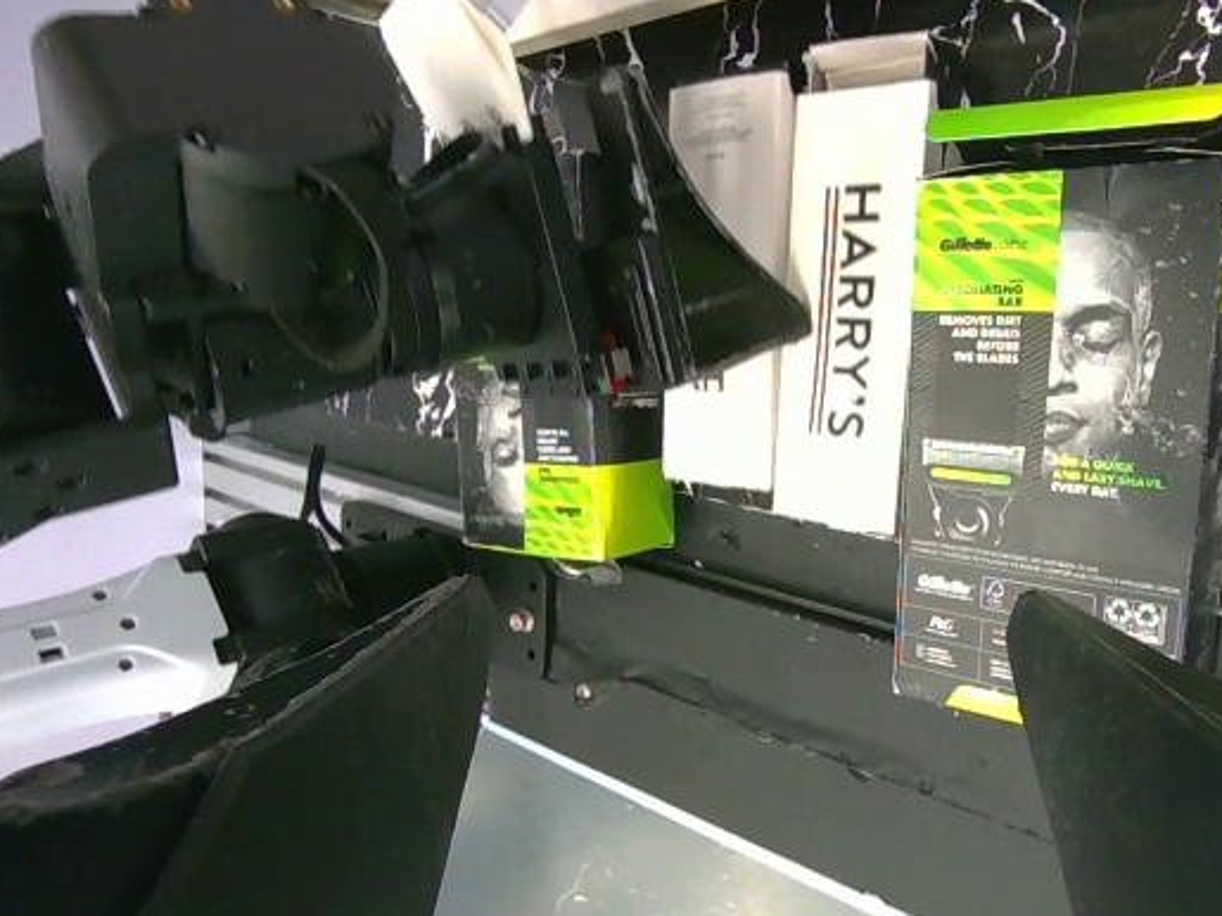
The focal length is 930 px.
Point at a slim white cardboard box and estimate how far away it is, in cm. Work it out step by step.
Location: (862, 117)
Endpoints: (842, 528), (872, 37)
Span in the image = √((872 - 842)² + (528 - 37)²) = 492 px
Real span ≈ 18.2 cm
Distance = focal length × real span / span in the image = 930 × 18.2 / 492 = 34.4 cm
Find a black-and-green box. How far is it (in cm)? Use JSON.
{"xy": [1087, 247], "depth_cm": 28.0}
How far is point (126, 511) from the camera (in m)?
0.701
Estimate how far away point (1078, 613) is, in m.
0.126
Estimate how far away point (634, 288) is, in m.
0.299
